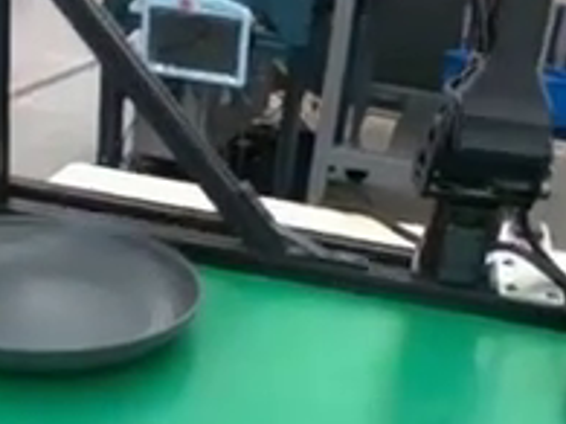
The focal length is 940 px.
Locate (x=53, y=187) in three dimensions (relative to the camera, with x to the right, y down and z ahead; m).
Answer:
(-0.171, -0.016, 0.738)

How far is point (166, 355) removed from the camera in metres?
0.536

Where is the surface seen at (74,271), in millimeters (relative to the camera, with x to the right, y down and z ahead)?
(-131, 39, 612)

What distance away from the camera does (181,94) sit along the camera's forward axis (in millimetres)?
2634

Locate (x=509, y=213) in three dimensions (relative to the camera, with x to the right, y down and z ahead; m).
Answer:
(0.161, 0.001, 0.658)

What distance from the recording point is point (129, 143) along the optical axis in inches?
108.17

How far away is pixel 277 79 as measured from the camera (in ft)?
9.462

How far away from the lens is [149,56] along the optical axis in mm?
2535

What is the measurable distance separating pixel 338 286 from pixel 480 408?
0.540ft

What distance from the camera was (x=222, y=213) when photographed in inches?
26.23

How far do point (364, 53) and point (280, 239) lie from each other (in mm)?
2141

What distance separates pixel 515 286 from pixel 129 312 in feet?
0.894

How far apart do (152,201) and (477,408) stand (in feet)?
1.038

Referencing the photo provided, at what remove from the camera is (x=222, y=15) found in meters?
2.473

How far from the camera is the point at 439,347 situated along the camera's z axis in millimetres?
594

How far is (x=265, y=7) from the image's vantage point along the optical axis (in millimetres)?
2528
